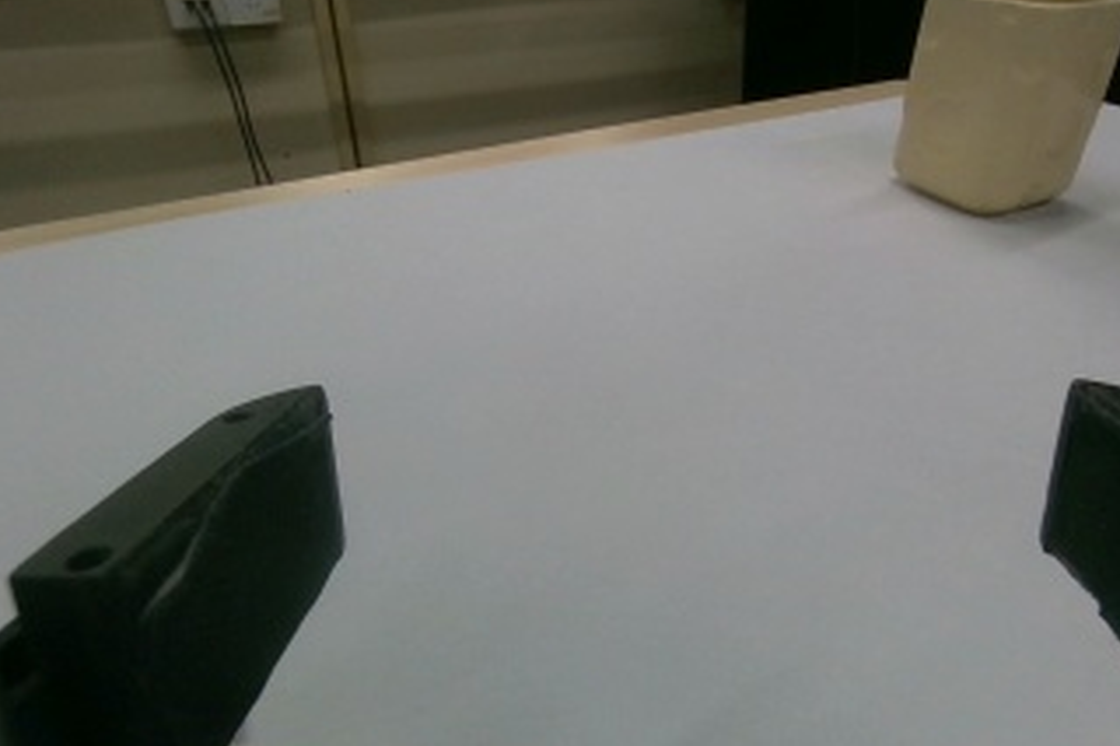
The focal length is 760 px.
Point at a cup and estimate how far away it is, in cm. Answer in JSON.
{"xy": [1020, 40], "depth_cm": 36.7}
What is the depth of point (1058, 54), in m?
0.37
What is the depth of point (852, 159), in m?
0.49
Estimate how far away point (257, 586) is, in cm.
7.4
